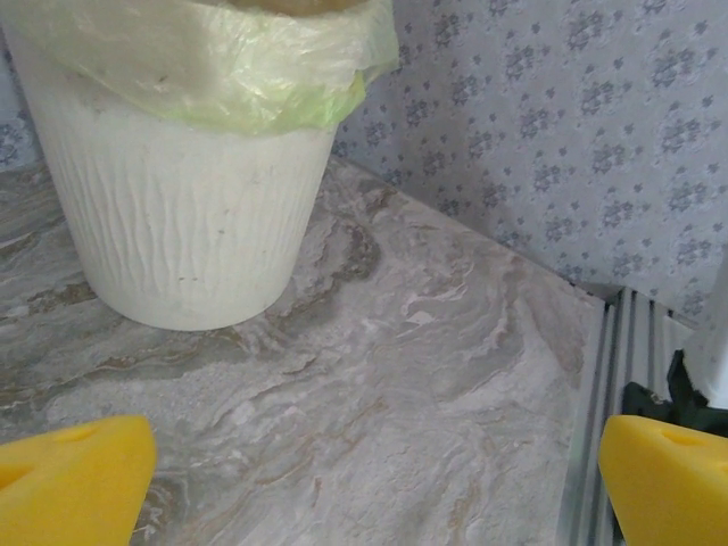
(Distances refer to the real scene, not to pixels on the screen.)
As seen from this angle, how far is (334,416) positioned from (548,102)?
0.519m

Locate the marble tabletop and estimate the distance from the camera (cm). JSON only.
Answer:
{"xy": [432, 375], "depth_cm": 47.7}

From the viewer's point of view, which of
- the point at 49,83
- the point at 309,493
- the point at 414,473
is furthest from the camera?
the point at 414,473

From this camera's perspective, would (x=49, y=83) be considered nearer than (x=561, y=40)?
Yes

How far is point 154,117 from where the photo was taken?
262 millimetres

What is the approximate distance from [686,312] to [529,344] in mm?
322

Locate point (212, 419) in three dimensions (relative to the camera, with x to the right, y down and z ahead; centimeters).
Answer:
(-13.4, 12.4, 37.9)

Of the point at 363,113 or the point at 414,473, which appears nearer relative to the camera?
the point at 414,473

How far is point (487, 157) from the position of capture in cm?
71.0

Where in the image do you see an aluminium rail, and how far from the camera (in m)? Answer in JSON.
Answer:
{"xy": [592, 397], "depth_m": 0.524}

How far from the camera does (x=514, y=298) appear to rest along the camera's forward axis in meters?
0.609

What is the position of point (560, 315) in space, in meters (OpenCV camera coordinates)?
(0.262, 0.058, 0.610)

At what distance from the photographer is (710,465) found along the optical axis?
2.66 inches

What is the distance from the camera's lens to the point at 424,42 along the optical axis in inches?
26.17

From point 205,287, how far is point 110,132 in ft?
0.507

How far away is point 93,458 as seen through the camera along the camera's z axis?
75 mm

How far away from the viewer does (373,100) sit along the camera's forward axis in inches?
29.57

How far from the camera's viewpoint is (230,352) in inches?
16.96

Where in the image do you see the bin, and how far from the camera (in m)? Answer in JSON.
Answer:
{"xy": [170, 204], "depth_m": 0.314}

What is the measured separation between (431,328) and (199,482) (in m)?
0.293
